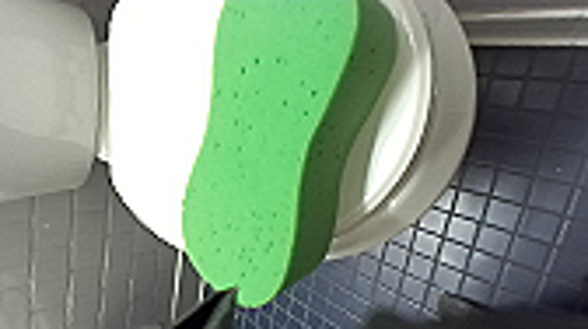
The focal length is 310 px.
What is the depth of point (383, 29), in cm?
18.4
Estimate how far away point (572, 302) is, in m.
0.486
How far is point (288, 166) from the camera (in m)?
0.192
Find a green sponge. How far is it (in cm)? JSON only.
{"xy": [306, 50], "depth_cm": 18.0}
